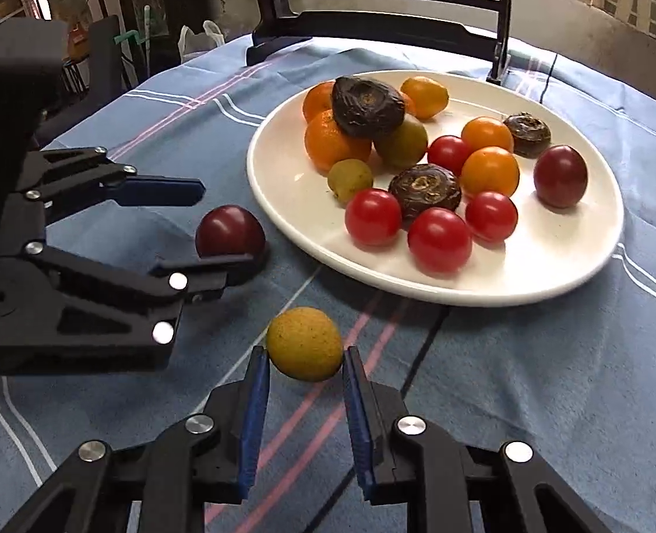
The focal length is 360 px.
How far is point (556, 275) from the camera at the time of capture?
153 millimetres

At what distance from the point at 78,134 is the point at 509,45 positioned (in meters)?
0.65

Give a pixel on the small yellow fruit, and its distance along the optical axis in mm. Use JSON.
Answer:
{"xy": [304, 344], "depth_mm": 114}

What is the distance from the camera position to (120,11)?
1.33 m

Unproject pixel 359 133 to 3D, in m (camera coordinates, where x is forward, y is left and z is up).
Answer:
(0.202, -0.019, 0.079)

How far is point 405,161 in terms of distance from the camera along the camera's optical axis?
22.5cm

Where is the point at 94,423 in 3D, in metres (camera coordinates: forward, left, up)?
(0.139, 0.115, -0.079)

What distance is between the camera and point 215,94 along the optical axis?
14.98 inches

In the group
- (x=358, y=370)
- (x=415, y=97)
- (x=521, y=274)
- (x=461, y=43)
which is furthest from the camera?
(x=461, y=43)

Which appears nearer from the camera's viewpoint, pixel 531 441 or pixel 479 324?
pixel 531 441

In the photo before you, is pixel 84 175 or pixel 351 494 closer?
pixel 351 494

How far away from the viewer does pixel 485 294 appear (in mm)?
137

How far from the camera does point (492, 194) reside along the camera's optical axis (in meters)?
0.18

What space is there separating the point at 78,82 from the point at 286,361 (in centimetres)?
371.2

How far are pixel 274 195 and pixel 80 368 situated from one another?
0.453 ft

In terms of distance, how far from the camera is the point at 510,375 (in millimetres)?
137

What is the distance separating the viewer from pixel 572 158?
7.18 inches

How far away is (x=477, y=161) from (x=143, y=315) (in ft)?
0.64
